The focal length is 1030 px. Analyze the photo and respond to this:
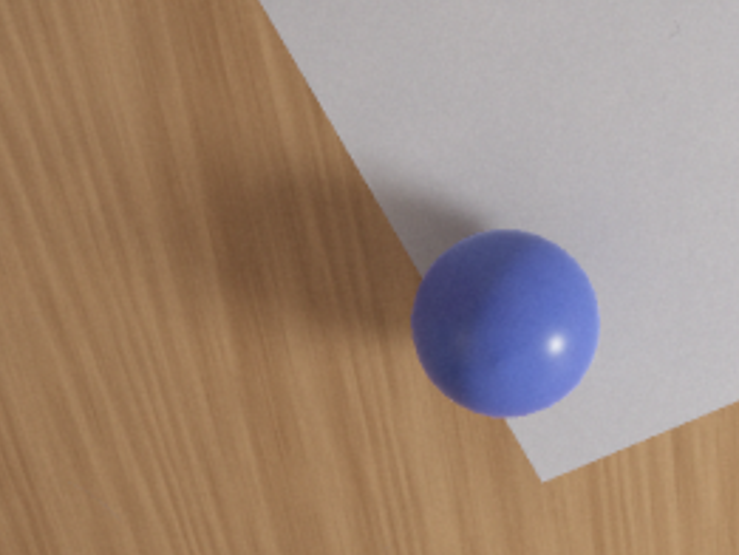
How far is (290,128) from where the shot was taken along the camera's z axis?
23.0 cm

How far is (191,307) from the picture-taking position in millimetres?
250

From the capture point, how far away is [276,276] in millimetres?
243

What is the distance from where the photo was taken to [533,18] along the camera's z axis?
0.698 ft

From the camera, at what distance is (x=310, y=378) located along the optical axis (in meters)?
0.252

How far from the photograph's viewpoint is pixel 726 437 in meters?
0.241

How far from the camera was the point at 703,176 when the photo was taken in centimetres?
21.9

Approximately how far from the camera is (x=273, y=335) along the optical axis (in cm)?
24.9

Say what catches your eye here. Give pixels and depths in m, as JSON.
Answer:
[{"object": "ball", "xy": [505, 324], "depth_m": 0.197}]
